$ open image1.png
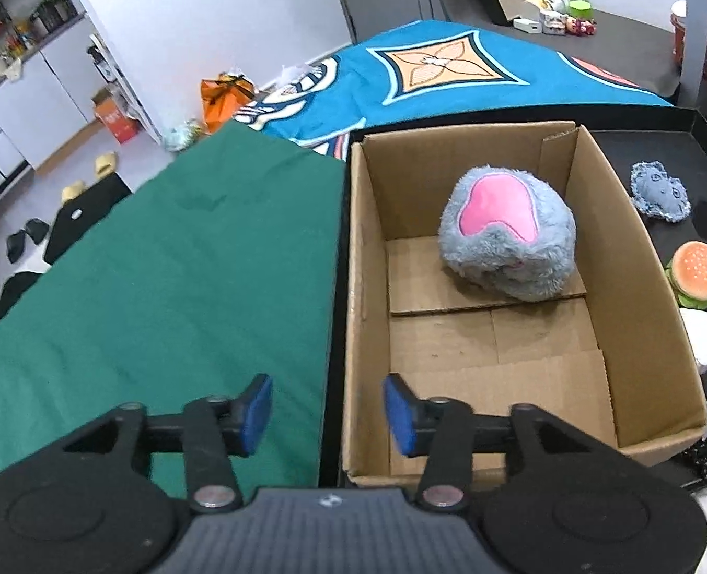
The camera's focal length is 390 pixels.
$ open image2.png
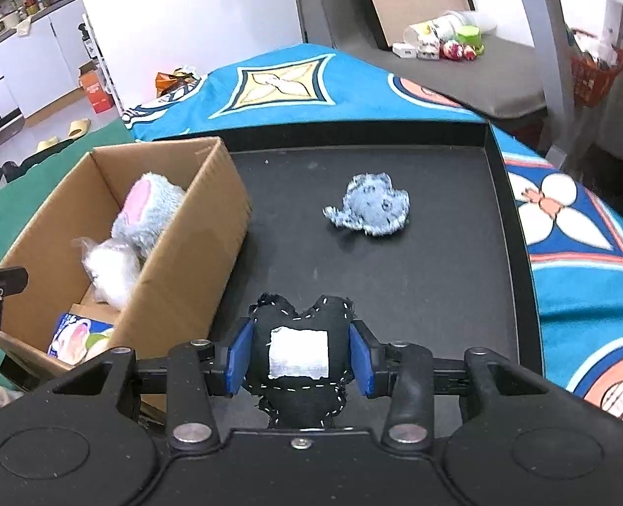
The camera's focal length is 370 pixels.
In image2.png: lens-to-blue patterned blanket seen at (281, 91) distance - 523 millimeters
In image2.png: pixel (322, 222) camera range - 326 millimeters
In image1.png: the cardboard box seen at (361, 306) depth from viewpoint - 170 millimeters
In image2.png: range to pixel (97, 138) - 547 millimeters
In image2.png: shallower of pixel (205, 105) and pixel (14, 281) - Pixel (14, 281)
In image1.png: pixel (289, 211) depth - 368 millimeters
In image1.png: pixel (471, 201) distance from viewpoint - 219 millimeters
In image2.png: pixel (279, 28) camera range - 1476 millimeters
